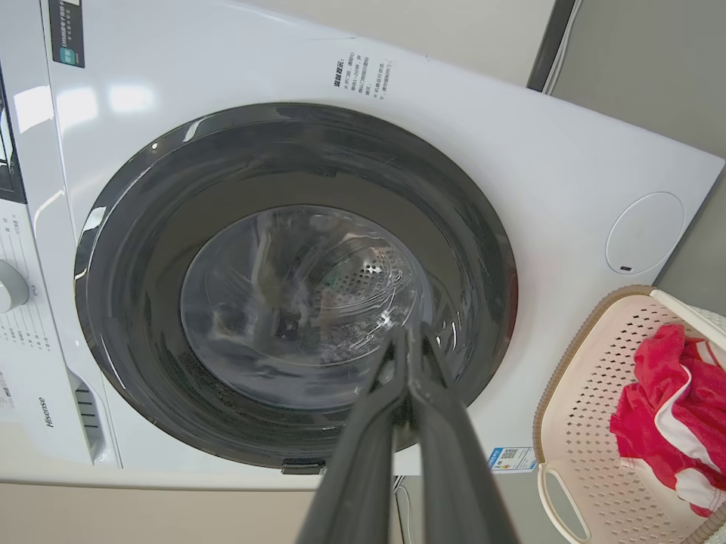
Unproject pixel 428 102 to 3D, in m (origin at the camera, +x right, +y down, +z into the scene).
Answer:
(0.060, -0.156, 0.333)

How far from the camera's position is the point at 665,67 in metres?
0.489

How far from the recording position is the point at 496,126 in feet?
1.134

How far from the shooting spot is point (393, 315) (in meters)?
0.485

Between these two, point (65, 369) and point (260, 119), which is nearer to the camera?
point (260, 119)

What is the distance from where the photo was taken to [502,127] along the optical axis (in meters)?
0.346

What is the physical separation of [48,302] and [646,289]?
2.080ft

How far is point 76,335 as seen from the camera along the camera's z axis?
446 mm

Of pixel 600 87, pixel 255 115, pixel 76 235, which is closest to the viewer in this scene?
pixel 255 115

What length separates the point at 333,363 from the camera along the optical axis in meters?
0.523

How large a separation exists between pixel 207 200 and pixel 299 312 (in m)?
0.188

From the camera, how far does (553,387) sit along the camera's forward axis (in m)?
0.469

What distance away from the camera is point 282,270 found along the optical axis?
0.454 m

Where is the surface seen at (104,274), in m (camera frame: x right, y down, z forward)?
(-0.246, 0.003, 0.376)

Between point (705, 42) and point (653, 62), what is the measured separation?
0.082 metres

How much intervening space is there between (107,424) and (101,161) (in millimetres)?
360

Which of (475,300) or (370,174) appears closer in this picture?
(370,174)

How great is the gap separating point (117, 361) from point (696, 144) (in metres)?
0.749

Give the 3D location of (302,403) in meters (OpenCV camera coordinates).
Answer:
(-0.081, 0.181, 0.520)

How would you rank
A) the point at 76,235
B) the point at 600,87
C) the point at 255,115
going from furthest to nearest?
1. the point at 600,87
2. the point at 76,235
3. the point at 255,115

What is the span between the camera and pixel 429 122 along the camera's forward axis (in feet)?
1.118

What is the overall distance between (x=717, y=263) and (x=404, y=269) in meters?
0.377

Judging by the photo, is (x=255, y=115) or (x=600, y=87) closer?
(x=255, y=115)
